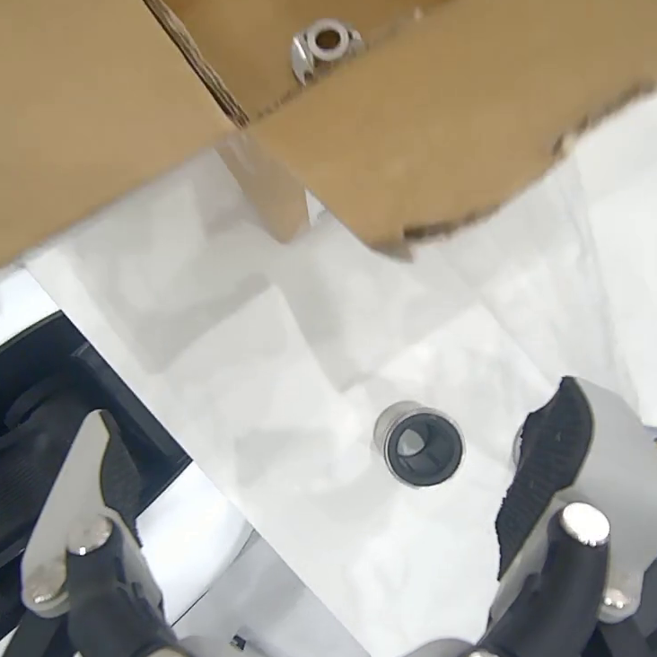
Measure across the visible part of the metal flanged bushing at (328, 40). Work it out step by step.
True span ≈ 4.9 cm
Edge pixels: (292, 64), (350, 27)
Span in the image = √((350 - 292)² + (64 - 27)²) = 69 px
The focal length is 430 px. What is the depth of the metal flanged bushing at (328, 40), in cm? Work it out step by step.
Distance = focal length × true span / span in the image = 430 × 4.9 / 69 = 30.5 cm
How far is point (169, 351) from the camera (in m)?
0.335
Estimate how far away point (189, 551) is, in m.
0.591
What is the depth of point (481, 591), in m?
0.345
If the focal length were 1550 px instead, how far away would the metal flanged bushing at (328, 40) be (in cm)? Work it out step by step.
Distance = focal length × true span / span in the image = 1550 × 4.9 / 69 = 110.1 cm
